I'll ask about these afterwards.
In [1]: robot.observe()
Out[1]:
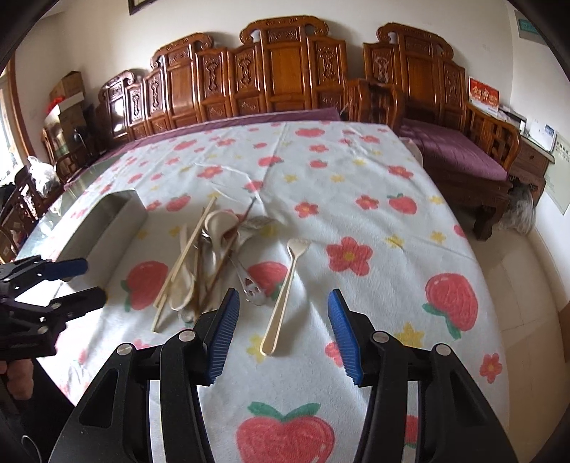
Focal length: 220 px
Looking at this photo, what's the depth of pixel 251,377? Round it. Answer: 16 centimeters
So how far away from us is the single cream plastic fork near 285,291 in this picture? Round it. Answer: 22 centimeters
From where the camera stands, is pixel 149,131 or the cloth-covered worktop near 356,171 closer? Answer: the cloth-covered worktop near 356,171
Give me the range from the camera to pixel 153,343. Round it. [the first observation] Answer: 19 centimeters
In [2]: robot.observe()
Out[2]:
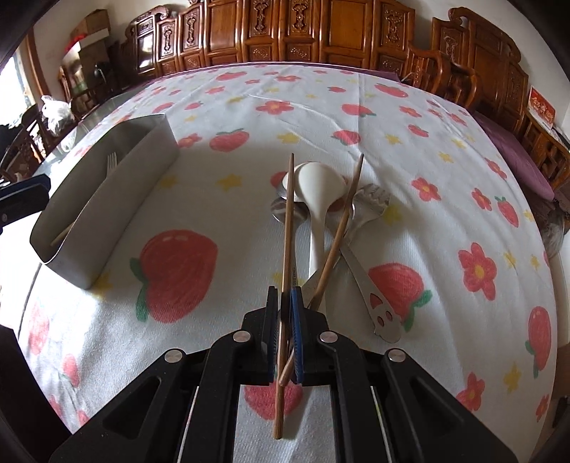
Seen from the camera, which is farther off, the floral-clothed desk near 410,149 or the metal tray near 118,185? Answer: the floral-clothed desk
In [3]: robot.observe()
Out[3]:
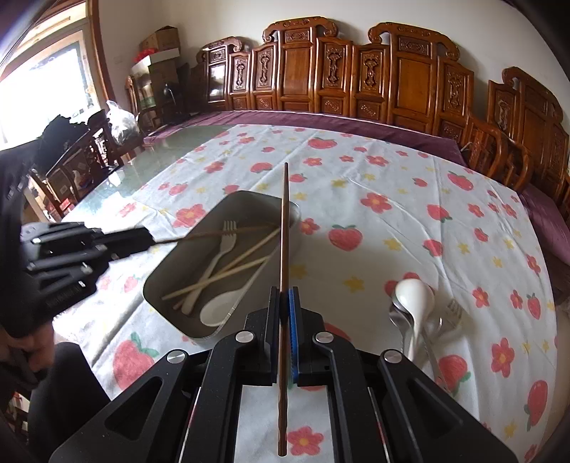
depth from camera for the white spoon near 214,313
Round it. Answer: 22 centimeters
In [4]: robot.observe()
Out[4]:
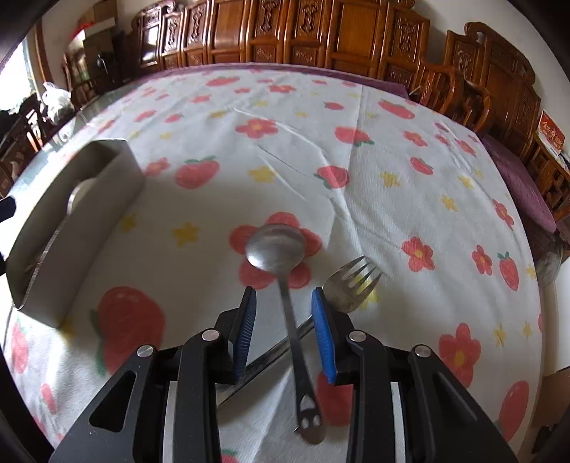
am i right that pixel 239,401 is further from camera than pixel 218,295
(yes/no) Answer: no
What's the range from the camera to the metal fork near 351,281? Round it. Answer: 14 centimeters
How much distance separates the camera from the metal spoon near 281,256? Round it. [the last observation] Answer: 14 centimeters
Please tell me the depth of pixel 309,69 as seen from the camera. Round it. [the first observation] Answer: 95 centimeters
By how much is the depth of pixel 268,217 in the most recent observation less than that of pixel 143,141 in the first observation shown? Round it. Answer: 101 centimeters
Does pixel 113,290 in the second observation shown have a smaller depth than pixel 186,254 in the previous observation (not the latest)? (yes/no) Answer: yes
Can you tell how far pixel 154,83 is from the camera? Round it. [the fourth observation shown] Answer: 47 centimeters
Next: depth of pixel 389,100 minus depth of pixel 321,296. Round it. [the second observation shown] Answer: 18 centimeters
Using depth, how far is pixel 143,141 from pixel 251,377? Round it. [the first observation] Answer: 161 centimeters
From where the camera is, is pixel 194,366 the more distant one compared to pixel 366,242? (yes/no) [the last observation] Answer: no
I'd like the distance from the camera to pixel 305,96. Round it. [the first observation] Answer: 105 centimeters
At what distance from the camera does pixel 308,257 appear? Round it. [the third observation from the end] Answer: 15 centimeters
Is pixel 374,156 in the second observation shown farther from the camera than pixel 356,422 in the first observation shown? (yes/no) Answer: yes
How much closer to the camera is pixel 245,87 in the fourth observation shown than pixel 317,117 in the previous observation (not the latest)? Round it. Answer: 70 centimeters
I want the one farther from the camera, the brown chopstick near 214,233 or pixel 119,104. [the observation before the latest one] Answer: pixel 119,104
